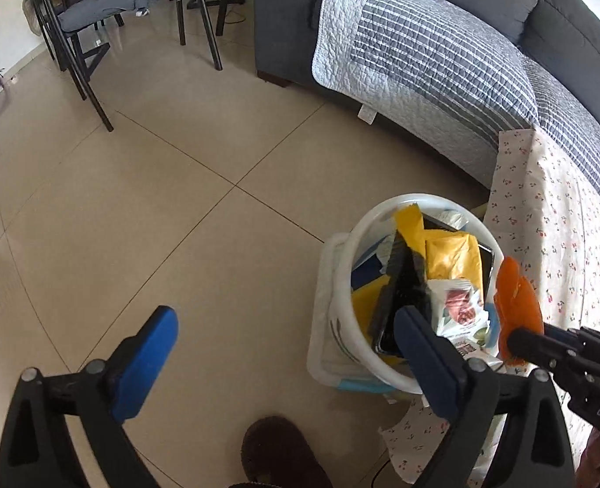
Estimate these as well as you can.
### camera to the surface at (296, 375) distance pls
44.9 centimetres

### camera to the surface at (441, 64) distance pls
41.2 centimetres

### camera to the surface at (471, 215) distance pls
23.9 centimetres

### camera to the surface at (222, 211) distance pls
56.6 centimetres

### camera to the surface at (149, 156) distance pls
61.3 centimetres

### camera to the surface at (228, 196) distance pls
58.2 centimetres

